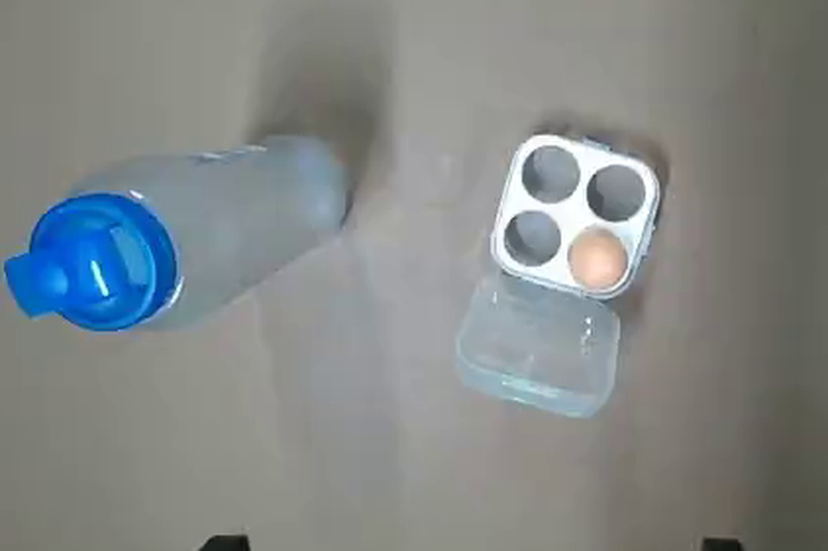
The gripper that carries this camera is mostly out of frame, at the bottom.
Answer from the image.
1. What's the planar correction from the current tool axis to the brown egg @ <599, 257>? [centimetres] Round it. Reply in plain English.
Aligning the claw with the brown egg @ <599, 257> in the tool frame takes 5cm right and 4cm up.
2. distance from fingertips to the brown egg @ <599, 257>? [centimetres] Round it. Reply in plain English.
Measured from the fingertips, the brown egg @ <599, 257> is 37cm away.
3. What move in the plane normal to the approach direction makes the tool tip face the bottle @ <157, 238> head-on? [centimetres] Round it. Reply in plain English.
To point right at the bottle @ <157, 238>, I need to shift 16cm left and 6cm up.
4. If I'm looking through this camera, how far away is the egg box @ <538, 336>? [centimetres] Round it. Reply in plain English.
Relative to the camera, the egg box @ <538, 336> sits at a depth of 52cm.
